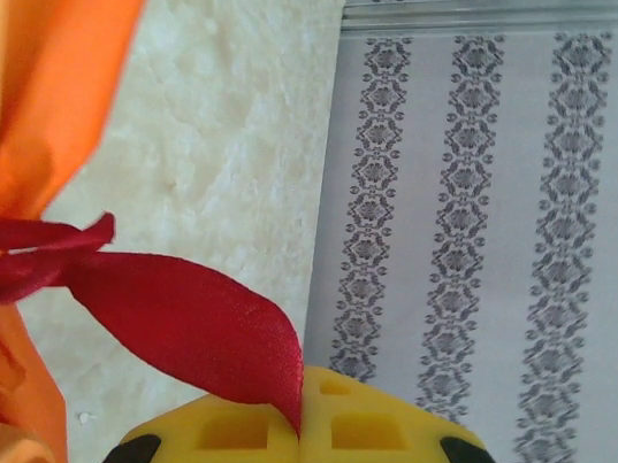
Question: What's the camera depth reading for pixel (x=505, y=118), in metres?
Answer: 0.651

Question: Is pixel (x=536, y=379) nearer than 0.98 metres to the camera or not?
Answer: yes

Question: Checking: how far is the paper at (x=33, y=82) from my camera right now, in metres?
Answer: 0.137

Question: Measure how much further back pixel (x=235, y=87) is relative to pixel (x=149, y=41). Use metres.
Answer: 0.116

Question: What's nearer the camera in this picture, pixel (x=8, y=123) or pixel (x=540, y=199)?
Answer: pixel (x=8, y=123)

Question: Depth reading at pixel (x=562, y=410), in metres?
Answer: 0.605

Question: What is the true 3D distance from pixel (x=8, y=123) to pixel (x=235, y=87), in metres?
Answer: 0.275

